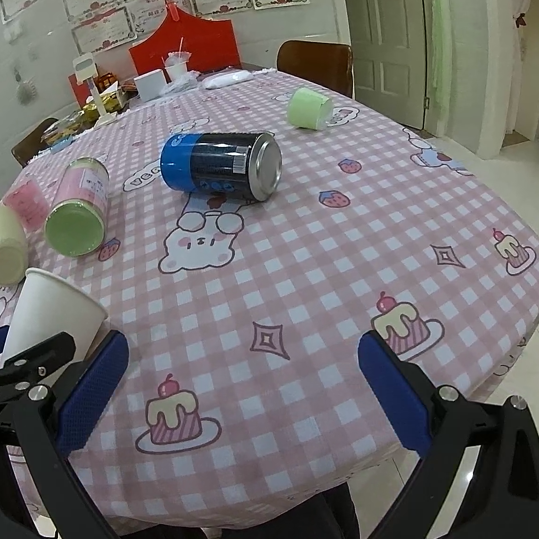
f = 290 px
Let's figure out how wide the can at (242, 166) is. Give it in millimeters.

I'd say 57 mm.

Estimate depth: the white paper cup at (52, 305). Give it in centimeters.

15.4 cm, roughly.

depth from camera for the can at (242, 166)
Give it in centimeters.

The can at (242, 166) sits about 23.7 cm away.

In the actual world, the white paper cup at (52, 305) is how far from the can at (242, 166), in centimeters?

Roughly 18.2 cm.

